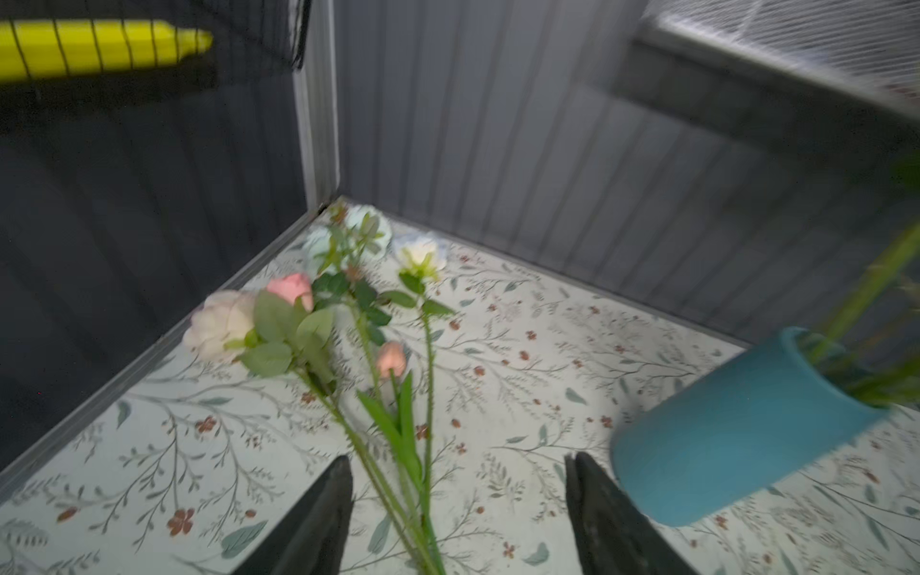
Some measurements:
In the OpenGL convention, where the camera looks down the negative z axis, which object has a z value nearer to zero, the peach bloom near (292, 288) or the blue vase?
the blue vase
From the camera's view, which way, right or left, would the gripper need to slide to meet the peach bloom?
left
Someone says the peach bloom is farther from the camera than the blue vase. Are they right?
yes
If a tool sits on the left side of the blue vase in the camera's view and pushes it sideways, will the blue vase move away from the gripper?
yes
Suppose the blue vase and the peach bloom swapped positions. From the camera's view, which side of the peach bloom would the blue vase sit on, right or left?
left
